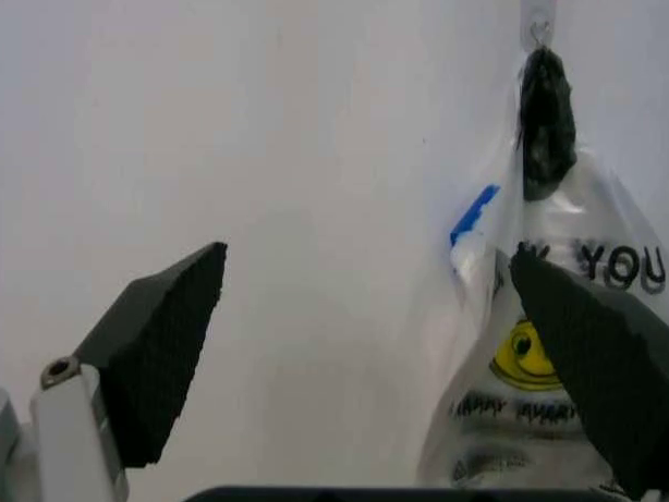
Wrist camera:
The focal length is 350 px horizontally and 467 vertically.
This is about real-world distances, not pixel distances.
The vector from point x=588, y=393 to point x=440, y=344 has a length of 0.340 m.
The real-world distance between point x=128, y=19 and point x=578, y=222 is approximately 0.495 m.
Weighing point x=440, y=344 against point x=629, y=334 for camera distance, the nearer is point x=629, y=334.
In this image, the depth of point x=354, y=427 is roughly 0.422 m.
Point x=128, y=19 is at a depth of 0.343 m.
Point x=578, y=222 is at a depth of 0.392 m.
As far as I can tell, point x=282, y=230 is 0.385 m from the camera.
